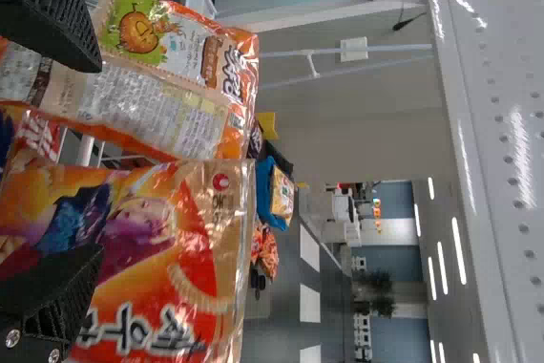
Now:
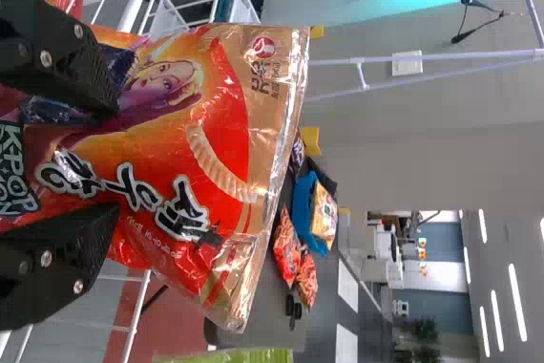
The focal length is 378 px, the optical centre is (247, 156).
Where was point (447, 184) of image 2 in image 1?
[391, 159]
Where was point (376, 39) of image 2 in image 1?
[325, 26]
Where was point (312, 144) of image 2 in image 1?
[269, 129]
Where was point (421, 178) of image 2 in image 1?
[368, 154]
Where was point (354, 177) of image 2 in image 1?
[309, 156]
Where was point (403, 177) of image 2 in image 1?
[352, 154]
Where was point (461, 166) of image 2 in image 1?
[402, 143]
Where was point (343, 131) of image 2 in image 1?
[297, 116]
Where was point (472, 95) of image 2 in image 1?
[410, 81]
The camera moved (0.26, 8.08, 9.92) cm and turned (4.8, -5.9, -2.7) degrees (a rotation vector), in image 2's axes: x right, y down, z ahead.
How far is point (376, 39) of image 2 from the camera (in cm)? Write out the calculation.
Same point in image 1: (325, 26)
Lens distortion: small
With the camera's turn undone = (325, 26) rotated by (-4.8, 5.9, 2.7) degrees = (370, 62)
Parallax in y = 62 - 39 = 23 px
Pixels from centre = 62 - 156 = -94 px
Depth = (focal length · move down - pixels from centre · move ahead) / parallax = (378 · 8.08 - (-94) · 9.92) / 23 = (3054.24 - (-932.48)) / 23 = 3986.72 / 23 = 173.3 cm
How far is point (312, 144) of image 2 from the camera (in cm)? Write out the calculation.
Same point in image 1: (269, 129)
Lens distortion: small
With the camera's turn undone = (269, 129) rotated by (-4.8, 5.9, 2.7) degrees = (309, 163)
Parallax in y = 163 - 144 = 19 px
Pixels from centre = 163 - 156 = 7 px
Depth = (focal length · move down - pixels from centre · move ahead) / parallax = (378 · 8.08 - 7 · 9.92) / 19 = (3054.24 - 69.44) / 19 = 2984.8 / 19 = 157.1 cm
